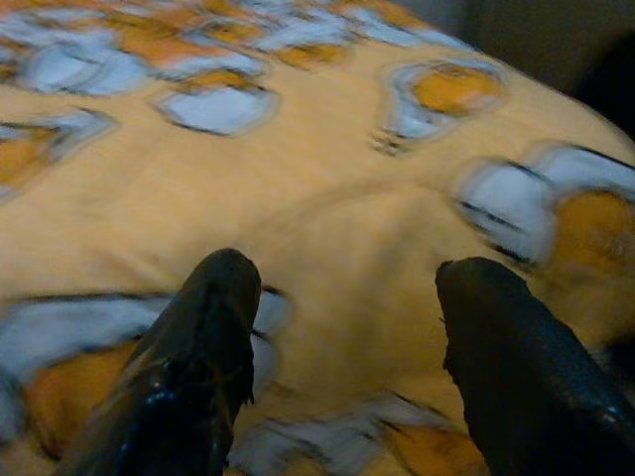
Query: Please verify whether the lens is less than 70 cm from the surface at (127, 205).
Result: yep
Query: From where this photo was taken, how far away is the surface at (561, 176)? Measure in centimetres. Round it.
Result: 41
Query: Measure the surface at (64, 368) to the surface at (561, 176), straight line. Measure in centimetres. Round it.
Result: 47
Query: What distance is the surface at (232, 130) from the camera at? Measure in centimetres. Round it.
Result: 39
